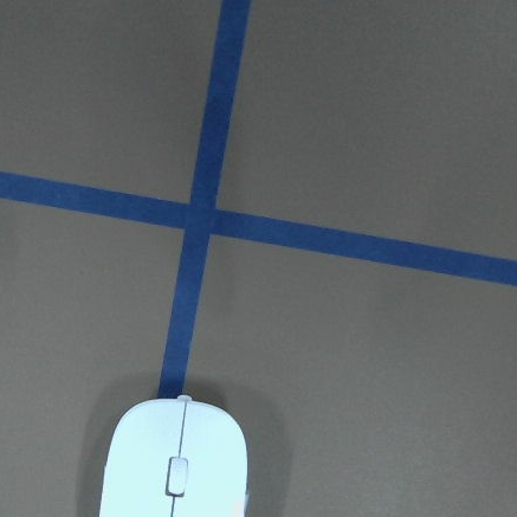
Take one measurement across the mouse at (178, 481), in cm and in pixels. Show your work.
Real span ≈ 5.6 cm
Edge pixels: (103, 481), (246, 481)
Apparent span = 246 - 103 = 143 px
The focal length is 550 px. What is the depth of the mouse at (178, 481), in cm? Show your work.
Distance from the camera = focal length * real span / apparent span = 550 * 5.6 / 143 = 21.5 cm
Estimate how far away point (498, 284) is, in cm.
21.8
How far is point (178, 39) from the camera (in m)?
0.20
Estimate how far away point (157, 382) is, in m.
0.23
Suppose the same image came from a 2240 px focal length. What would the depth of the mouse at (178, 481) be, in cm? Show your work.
Distance from the camera = focal length * real span / apparent span = 2240 * 5.6 / 143 = 87.7 cm
